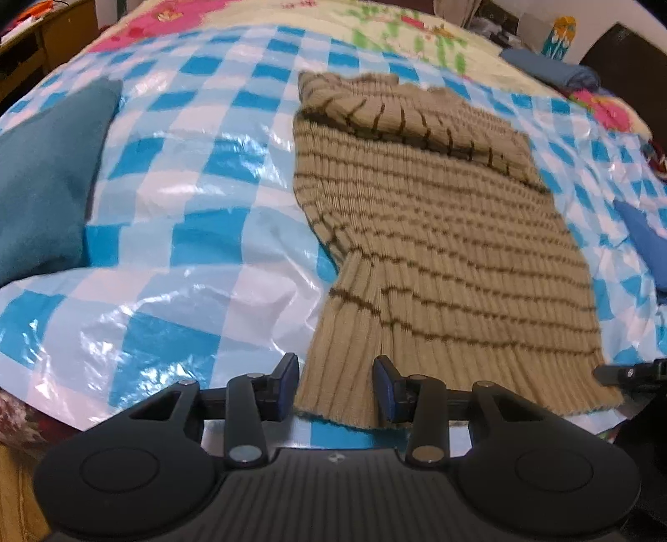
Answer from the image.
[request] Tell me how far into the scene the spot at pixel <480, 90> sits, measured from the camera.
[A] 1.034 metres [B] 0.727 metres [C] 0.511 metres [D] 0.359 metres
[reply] C
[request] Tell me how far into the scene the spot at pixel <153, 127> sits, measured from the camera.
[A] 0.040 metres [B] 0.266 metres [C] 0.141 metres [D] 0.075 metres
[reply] B
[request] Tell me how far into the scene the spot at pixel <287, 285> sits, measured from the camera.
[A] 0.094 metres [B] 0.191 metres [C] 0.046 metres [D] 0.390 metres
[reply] B
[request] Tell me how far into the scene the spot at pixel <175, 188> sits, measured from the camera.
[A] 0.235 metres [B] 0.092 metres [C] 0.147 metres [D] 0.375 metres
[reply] A
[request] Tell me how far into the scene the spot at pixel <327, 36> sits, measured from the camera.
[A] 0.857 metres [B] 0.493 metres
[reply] B
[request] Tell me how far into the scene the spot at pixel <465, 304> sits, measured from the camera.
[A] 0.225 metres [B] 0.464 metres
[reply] A
